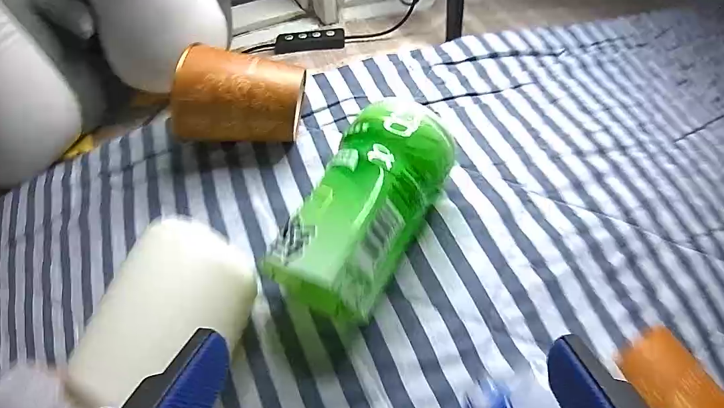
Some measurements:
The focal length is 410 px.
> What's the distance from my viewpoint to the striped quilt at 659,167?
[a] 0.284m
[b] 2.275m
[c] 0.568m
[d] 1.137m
[a] 0.284m
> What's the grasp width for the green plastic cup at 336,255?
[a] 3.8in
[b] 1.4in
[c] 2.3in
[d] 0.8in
[c] 2.3in
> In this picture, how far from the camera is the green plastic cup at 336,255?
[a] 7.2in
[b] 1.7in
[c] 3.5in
[a] 7.2in
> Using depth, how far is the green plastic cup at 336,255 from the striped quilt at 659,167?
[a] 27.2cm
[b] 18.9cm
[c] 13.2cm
[a] 27.2cm
